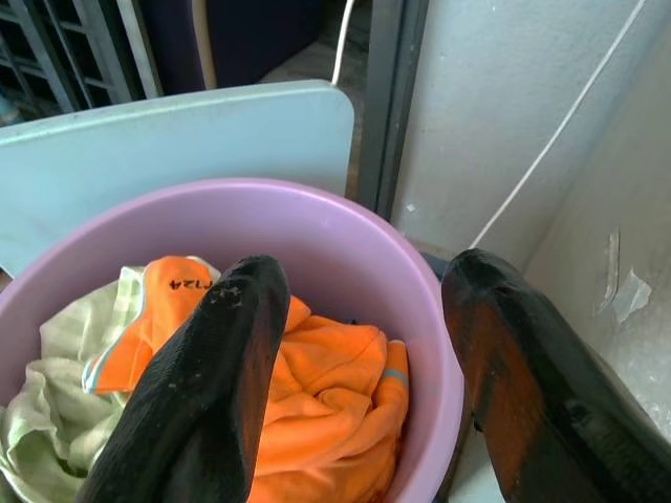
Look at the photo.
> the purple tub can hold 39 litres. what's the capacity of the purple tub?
39 litres
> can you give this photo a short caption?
gripper reaching over a laundry tub
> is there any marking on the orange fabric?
yes, there's some dark lettering or numbers printed on it near the top.
> Compared with the pale green striped cloth seen at [52, 398], is the round lilac plastic tub seen at [316, 224] closer to the camera? Answer yes or no.
No.
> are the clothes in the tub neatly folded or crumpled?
they're crumpled up in a loose heap.
